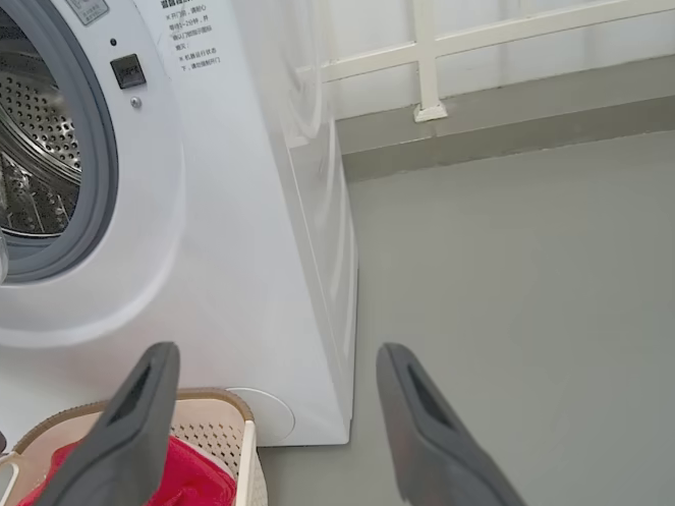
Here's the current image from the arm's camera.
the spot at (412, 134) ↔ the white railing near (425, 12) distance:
24.6 centimeters
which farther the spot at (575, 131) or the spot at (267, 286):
the spot at (575, 131)
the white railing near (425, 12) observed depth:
109.0 centimeters
